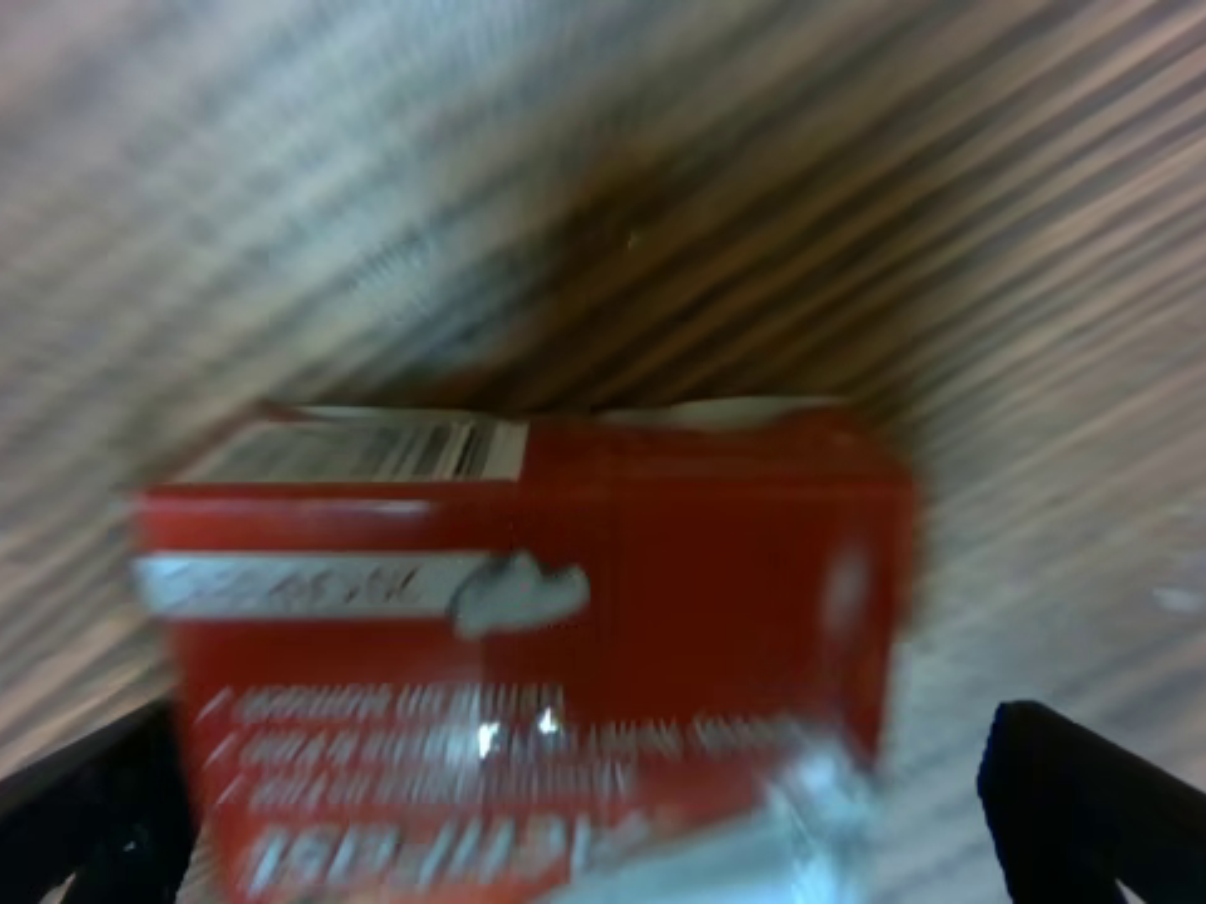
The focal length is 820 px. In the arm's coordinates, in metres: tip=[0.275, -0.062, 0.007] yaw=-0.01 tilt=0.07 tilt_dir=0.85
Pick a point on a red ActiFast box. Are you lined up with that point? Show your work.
Red ActiFast box: at (531, 626)
Going straight down, the gripper lands at: (581, 747)
Error right in the image: about -0.005 m
Error up in the image: about 0.025 m
Image right, in the arm's axes = (cos(yaw), sin(yaw)) = (cos(-0.01), sin(-0.01)) = (1.000, -0.010)
Image up, in the arm's axes = (-sin(yaw), cos(yaw)) = (0.010, 1.000)
Move = error right * image right + error up * image up = -0.005 * (1.000, -0.010) + 0.025 * (0.010, 1.000) = (-0.005, 0.025) m
Goal = tip + move = (0.275, -0.062) + (-0.005, 0.025) = (0.270, -0.037) m
Distance to move = sqrt((-0.005)^2 + 0.025^2) = 0.025 m
Lined up (within 0.02 m)? 0.025 >= 0.02, so no
